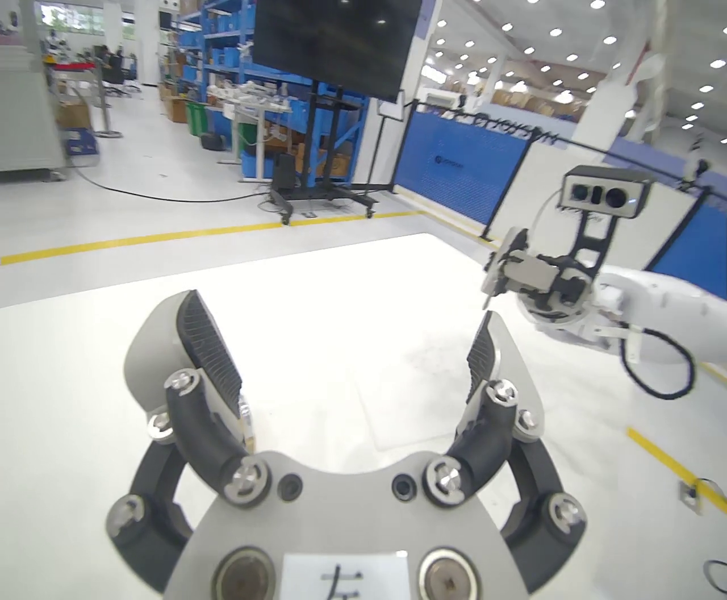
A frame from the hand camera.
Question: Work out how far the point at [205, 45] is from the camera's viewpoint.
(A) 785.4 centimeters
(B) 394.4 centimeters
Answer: B

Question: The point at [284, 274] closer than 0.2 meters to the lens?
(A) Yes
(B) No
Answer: B

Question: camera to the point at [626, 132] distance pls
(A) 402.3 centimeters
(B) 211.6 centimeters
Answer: A

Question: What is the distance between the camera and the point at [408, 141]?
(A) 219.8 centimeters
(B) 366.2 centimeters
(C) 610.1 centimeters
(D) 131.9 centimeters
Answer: B

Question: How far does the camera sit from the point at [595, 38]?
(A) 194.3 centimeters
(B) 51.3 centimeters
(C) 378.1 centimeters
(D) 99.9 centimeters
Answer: C

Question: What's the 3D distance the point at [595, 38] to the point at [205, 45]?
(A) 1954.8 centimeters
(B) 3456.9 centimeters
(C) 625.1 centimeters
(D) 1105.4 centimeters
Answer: C

